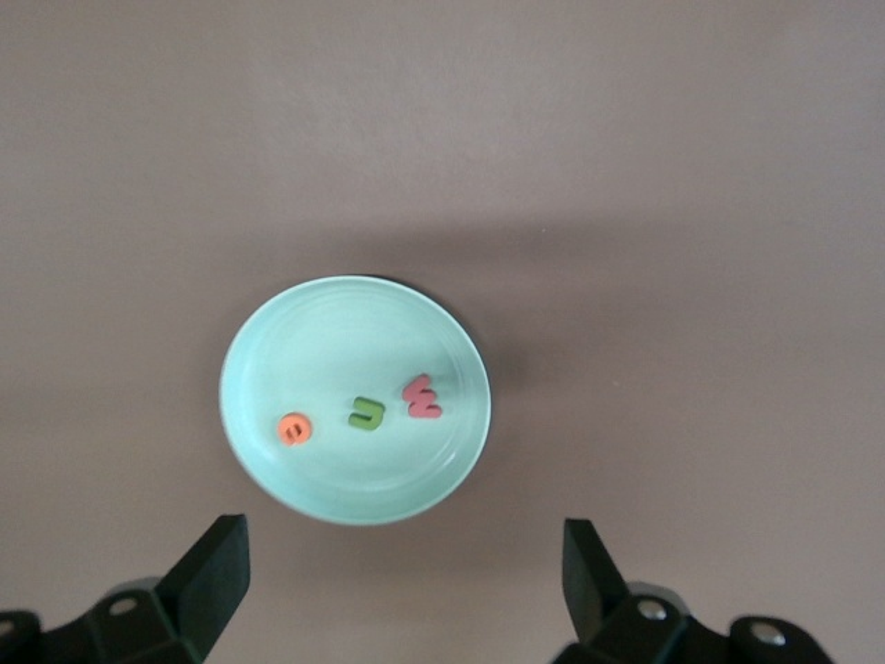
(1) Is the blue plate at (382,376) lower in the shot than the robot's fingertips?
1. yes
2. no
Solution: 2
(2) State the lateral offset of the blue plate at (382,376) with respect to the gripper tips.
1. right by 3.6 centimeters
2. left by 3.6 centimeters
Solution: 2
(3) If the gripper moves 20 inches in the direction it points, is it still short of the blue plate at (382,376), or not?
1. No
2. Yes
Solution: 1
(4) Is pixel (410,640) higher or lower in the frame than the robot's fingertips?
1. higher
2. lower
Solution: 2
